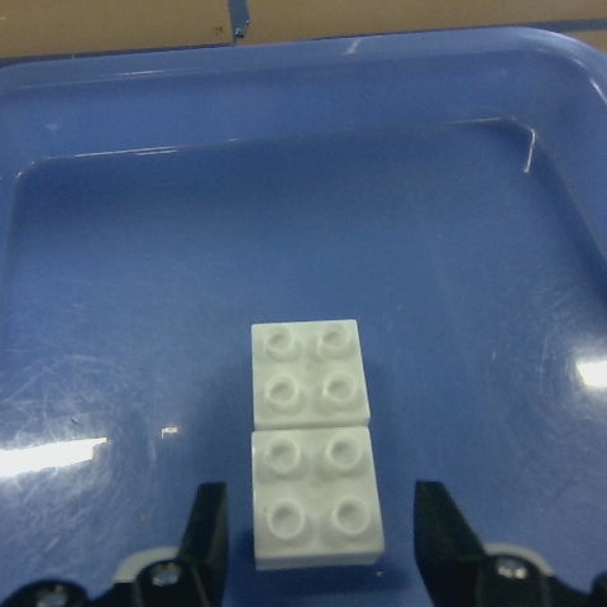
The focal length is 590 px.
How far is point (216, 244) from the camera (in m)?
0.22
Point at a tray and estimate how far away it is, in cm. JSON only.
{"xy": [464, 192], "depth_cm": 23.5}
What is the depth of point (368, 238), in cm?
22.2
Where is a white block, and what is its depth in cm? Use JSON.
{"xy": [315, 492], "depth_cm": 15.1}
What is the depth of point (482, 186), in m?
0.24
